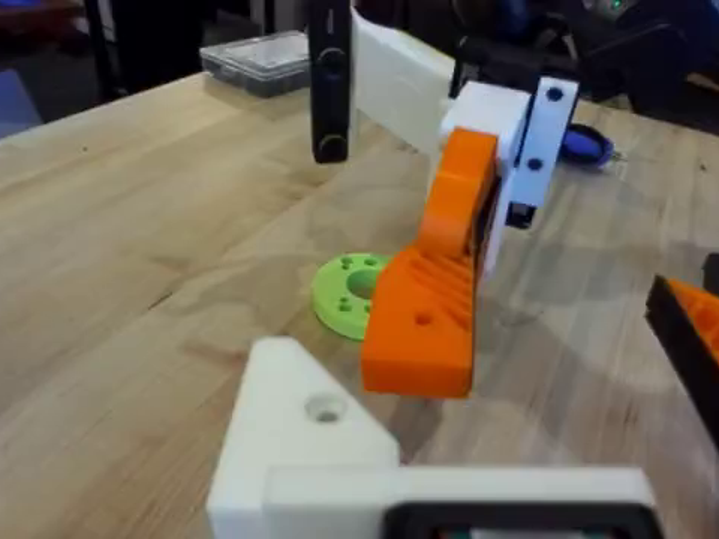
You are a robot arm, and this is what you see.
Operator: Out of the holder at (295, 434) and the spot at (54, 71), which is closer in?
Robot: The holder at (295, 434)
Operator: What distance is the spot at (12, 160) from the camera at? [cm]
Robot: 56.5 centimetres
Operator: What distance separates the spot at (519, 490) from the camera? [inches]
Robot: 3.2 inches
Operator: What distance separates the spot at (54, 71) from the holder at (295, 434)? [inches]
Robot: 138.7 inches
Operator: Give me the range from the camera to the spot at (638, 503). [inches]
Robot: 3.1 inches
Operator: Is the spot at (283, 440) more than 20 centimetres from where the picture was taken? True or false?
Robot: False
